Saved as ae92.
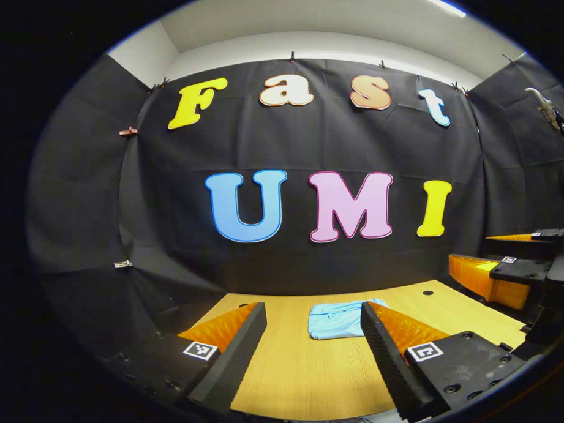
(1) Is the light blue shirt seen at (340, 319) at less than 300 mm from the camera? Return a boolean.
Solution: False
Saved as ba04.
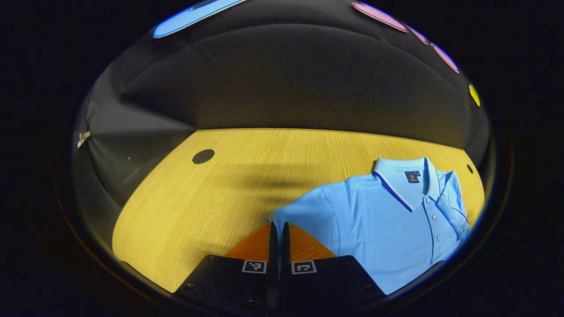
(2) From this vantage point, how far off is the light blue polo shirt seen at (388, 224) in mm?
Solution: Maybe 127 mm.
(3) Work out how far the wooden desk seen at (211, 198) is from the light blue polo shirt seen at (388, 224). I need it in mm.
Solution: It comes to 242 mm.
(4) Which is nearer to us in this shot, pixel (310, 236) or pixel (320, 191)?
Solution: Pixel (310, 236) is nearer the lens.
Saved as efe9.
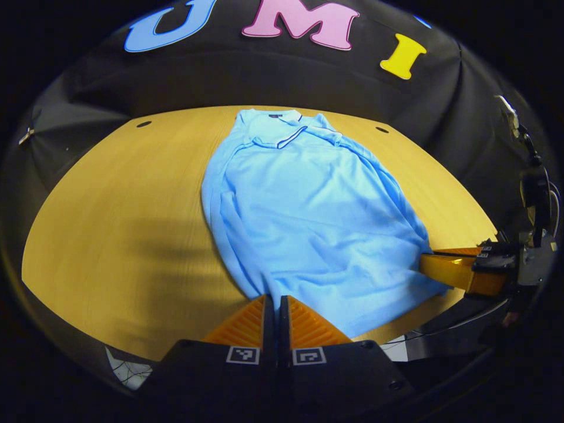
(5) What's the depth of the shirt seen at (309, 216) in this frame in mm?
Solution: 223 mm, roughly.
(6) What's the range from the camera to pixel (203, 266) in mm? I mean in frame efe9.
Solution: Close to 164 mm.
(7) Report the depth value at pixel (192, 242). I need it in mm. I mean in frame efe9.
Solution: About 182 mm from the camera.
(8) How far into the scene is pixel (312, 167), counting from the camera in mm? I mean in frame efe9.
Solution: Approximately 296 mm.
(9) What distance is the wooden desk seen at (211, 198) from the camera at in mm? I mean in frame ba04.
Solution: Depth: 177 mm.
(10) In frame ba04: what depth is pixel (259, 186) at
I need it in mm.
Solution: It's 195 mm away.
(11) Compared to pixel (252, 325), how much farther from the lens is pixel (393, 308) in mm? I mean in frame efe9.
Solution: 54 mm, approximately.
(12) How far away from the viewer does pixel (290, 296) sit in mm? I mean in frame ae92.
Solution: Looks like 862 mm.
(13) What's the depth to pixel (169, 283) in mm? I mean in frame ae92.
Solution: 784 mm, roughly.
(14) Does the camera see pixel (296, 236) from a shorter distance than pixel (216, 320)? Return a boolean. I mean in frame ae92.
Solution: False
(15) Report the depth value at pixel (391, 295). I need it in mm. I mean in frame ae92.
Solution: About 723 mm from the camera.
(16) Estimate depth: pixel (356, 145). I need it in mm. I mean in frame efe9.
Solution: It's about 365 mm away.
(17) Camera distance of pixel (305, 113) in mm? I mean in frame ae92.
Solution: Maybe 748 mm.
